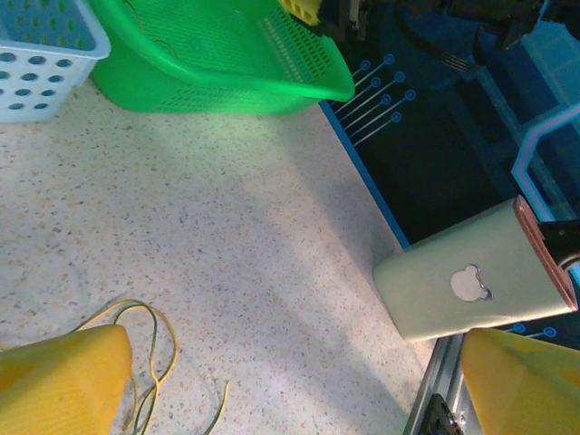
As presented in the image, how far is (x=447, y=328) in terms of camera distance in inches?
17.70

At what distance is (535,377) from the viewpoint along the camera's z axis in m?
0.067

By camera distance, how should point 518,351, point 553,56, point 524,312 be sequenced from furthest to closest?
point 553,56 > point 524,312 > point 518,351

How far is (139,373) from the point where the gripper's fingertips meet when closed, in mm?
188

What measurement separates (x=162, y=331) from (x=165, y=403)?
0.048 metres

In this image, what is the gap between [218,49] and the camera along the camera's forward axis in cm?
46.7

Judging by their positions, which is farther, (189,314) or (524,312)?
(524,312)

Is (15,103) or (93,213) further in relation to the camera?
(93,213)

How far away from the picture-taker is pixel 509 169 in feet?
1.822

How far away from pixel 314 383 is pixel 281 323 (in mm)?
67

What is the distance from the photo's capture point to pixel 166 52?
24.4cm

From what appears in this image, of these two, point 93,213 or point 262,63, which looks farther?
point 262,63

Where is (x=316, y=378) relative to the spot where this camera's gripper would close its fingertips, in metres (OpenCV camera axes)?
(0.025, 0.124, 0.251)

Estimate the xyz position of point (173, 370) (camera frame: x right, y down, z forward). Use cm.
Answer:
(-8.3, 11.0, 25.1)

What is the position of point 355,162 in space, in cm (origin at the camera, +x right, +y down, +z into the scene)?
(12.2, -10.0, 65.3)

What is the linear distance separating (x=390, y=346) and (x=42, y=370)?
45.2 cm

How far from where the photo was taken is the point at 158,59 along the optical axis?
9.42 inches

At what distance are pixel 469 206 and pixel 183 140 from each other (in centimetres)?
48.5

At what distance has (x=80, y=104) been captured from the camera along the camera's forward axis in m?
0.290

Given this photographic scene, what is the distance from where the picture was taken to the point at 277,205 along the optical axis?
422mm

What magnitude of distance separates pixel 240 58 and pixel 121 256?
351mm

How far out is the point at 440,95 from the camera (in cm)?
58.3

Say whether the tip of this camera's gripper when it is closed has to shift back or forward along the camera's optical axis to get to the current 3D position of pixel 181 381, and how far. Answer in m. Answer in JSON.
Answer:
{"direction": "forward", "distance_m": 0.158}

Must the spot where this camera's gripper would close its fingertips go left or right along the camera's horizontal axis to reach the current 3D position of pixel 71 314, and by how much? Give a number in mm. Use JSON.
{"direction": "left", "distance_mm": 140}

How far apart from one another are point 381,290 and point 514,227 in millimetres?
184

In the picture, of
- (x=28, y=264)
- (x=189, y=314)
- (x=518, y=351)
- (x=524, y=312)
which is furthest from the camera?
(x=524, y=312)

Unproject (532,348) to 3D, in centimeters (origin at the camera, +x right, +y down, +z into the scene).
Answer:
(5.3, 2.9, 7.7)
